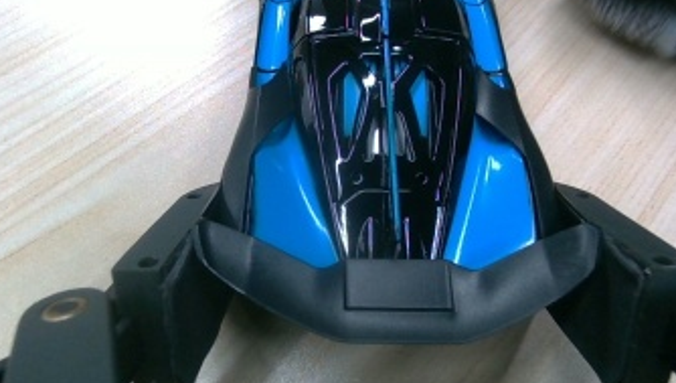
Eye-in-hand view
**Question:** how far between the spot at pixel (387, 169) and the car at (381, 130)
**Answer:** The segment joining the spot at pixel (387, 169) and the car at (381, 130) has a length of 0.8 centimeters.

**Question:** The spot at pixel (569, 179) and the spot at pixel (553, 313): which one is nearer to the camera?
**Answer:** Depth-wise, of the spot at pixel (569, 179) and the spot at pixel (553, 313), the nearer is the spot at pixel (553, 313).

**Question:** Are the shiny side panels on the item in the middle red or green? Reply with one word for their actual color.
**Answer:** Blue

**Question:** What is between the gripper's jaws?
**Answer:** A toy car

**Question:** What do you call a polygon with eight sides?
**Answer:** An octagon

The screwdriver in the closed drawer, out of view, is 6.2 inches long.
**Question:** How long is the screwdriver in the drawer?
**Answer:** The screwdriver is 6.2 inches long.

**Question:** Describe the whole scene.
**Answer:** A glossy blue and black toy car sits on a light wood-grain surface, with black gripper parts on either side of it. A dark, fuzzy object is partly visible in the top right corner, and bright light washes out the top left.

